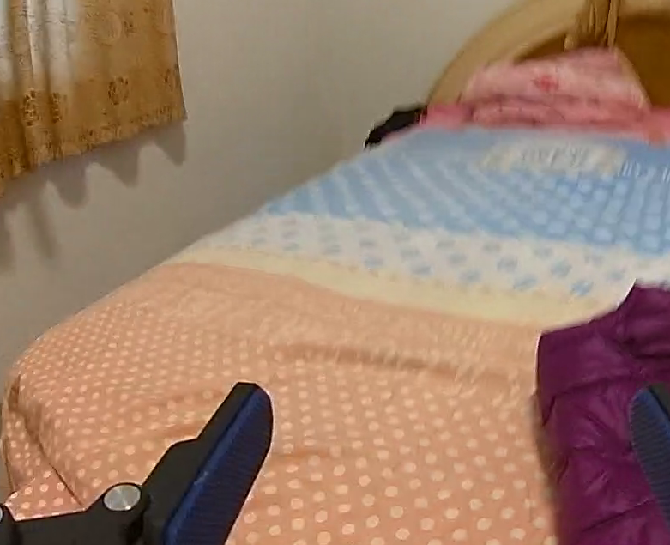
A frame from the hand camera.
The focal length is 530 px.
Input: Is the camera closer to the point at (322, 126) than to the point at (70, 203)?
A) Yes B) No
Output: B
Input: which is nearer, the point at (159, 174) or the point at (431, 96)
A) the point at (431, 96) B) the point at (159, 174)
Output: B
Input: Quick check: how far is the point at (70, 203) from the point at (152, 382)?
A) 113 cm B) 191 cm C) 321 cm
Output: A
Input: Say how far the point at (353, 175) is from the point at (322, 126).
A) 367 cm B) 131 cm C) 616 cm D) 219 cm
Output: B
